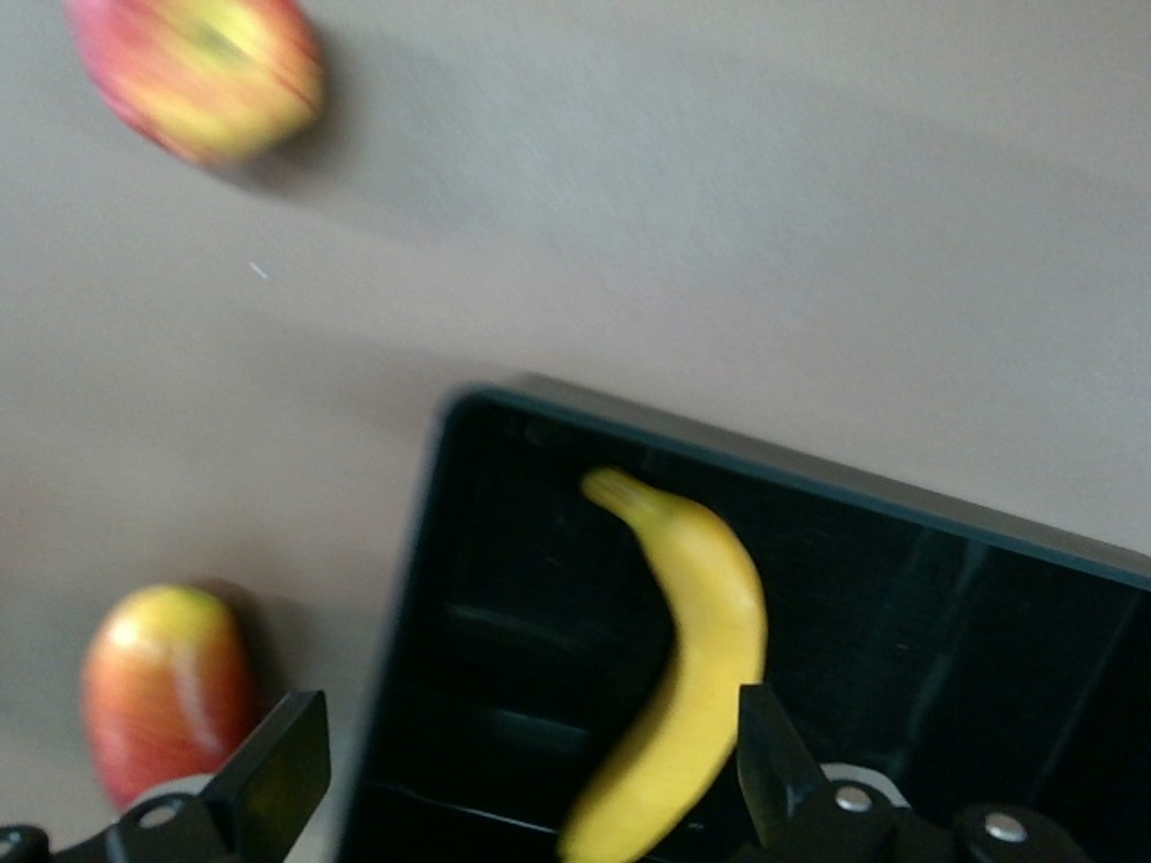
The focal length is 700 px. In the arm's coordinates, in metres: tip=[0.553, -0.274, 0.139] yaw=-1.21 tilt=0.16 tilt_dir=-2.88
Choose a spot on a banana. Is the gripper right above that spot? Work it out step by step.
Banana: pixel (666, 763)
Going straight down, the gripper lands at: (562, 497)
Error right in the image ≈ 0.043 m
Error up in the image ≈ -0.106 m
Image right, in the arm's axes = (cos(yaw), sin(yaw)) = (cos(-1.21), sin(-1.21)) = (0.353, -0.936)
Image up, in the arm's axes = (-sin(yaw), cos(yaw)) = (0.936, 0.353)
Move = error right · image right + error up · image up = 0.043 · (0.353, -0.936) + (-0.106) · (0.936, 0.353) = (-0.084, -0.078) m
Goal = tip + move = (0.553, -0.274) + (-0.084, -0.078) = (0.469, -0.352) m
Distance to move = √((-0.084)² + (-0.078)²) = 0.115 m
Lined up (within 0.02 m)? 0.115 ≥ 0.02, so no
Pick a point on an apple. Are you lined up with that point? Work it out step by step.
Apple: pixel (213, 80)
Going straight down, the gripper lands at: (562, 497)
Error right in the image ≈ -0.120 m
Error up in the image ≈ 0.167 m
Image right, in the arm's axes = (cos(yaw), sin(yaw)) = (cos(-1.21), sin(-1.21)) = (0.353, -0.936)
Image up, in the arm's axes = (-sin(yaw), cos(yaw)) = (0.936, 0.353)
Move = error right · image right + error up · image up = -0.120 · (0.353, -0.936) + 0.167 · (0.936, 0.353) = (0.114, 0.171) m
Goal = tip + move = (0.553, -0.274) + (0.114, 0.171) = (0.667, -0.103) m
Distance to move = √(0.114² + 0.171²) = 0.206 m
Lined up (within 0.02 m)? 0.206 ≥ 0.02, so no
